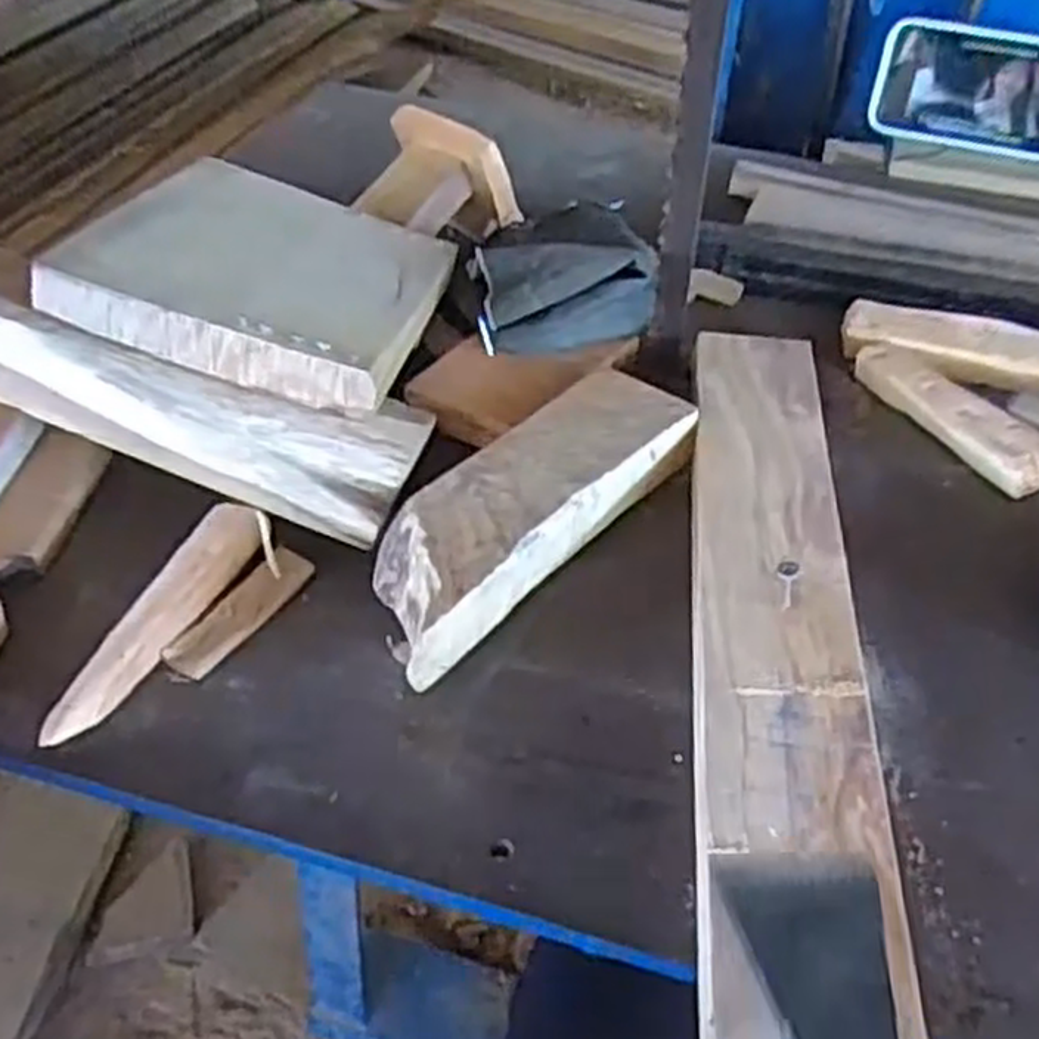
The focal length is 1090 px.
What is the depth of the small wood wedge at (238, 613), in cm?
42.1
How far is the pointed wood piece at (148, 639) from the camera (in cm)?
41.0
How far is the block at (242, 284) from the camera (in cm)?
50.8
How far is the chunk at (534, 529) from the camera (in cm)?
45.4
